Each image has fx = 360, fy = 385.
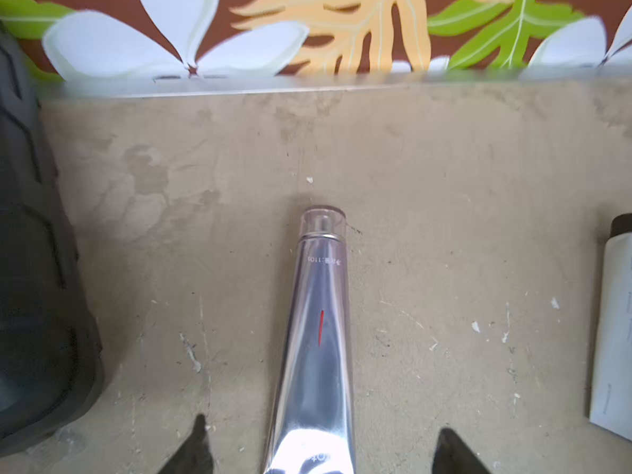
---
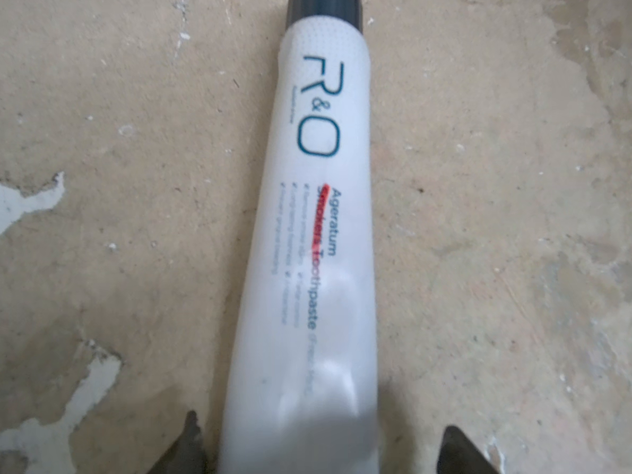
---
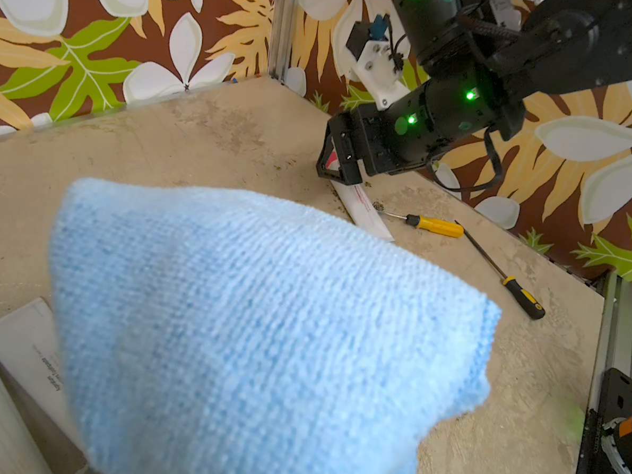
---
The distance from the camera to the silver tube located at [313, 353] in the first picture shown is 22 cm.
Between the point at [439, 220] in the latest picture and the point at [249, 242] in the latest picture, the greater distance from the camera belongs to the point at [439, 220] in the latest picture.
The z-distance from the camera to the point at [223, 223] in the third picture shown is 8 cm.
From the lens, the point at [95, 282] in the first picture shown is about 24 cm away.
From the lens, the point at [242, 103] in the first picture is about 33 cm away.
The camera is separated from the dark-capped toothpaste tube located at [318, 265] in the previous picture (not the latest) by 10 cm.
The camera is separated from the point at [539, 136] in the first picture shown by 35 cm.
